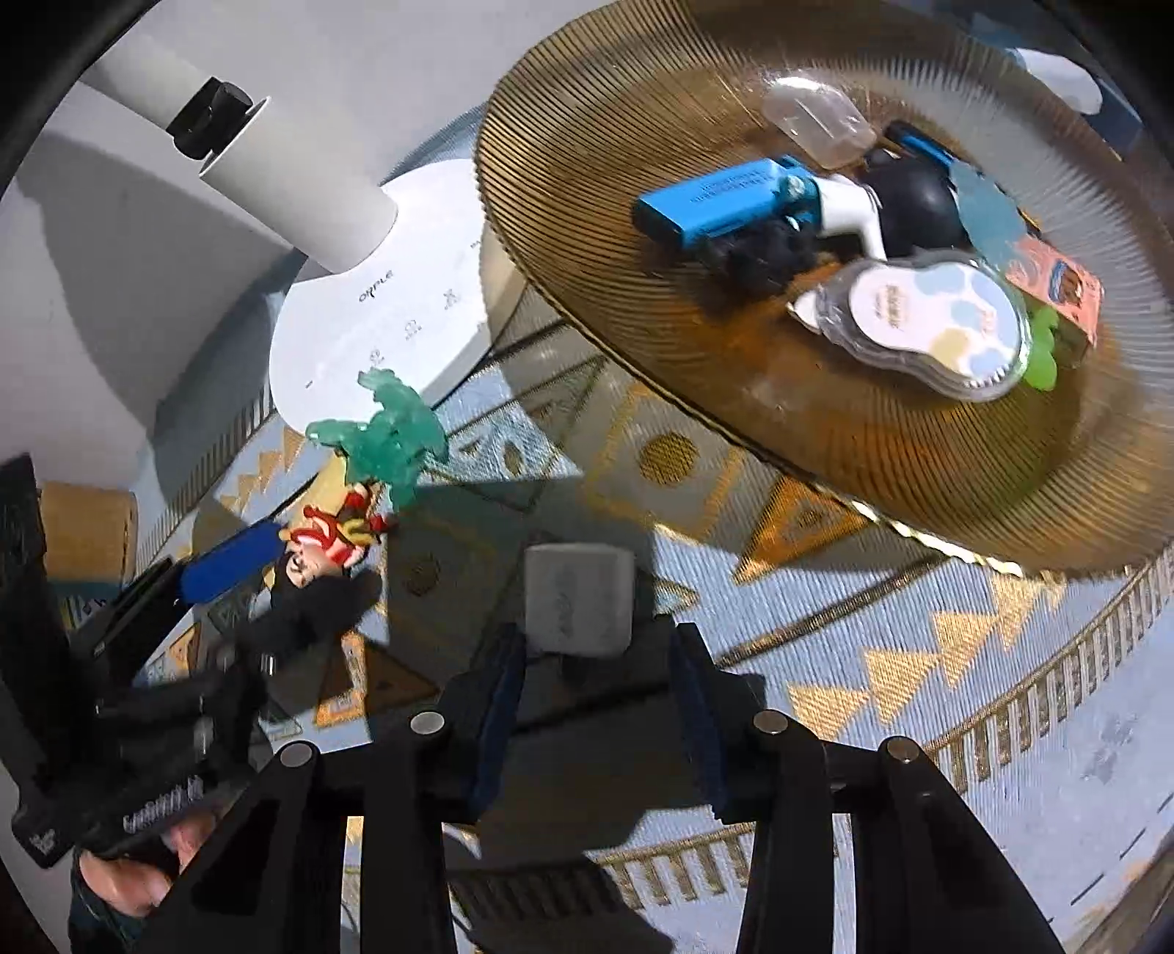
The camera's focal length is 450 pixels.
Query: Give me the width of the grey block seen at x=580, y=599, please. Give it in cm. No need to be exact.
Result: 3 centimeters
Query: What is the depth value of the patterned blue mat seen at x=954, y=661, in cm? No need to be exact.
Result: 11 centimeters
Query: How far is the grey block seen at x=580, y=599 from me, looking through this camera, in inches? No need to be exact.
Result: 5 inches
